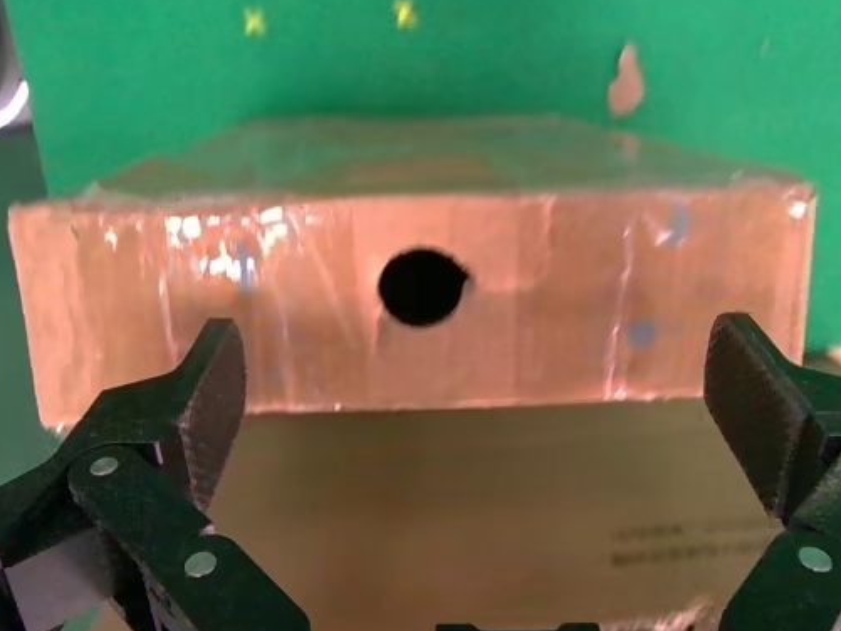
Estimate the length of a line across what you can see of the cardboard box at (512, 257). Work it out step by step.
Physical span ≈ 17.7 cm
Endpoints: (19, 283), (811, 242)
Span in pixels = √((811 - 19)² + (283 - 242)²) = 793 px
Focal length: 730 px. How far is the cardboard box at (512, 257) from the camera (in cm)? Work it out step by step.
Distance from the camera = focal length · physical span / span in pixels = 730 · 17.7 / 793 = 16.3 cm
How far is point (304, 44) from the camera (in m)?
0.351
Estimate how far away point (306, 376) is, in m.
0.174
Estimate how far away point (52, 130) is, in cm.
36.2
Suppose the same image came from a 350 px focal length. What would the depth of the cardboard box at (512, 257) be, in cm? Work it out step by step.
Distance from the camera = focal length · physical span / span in pixels = 350 · 17.7 / 793 = 7.8 cm
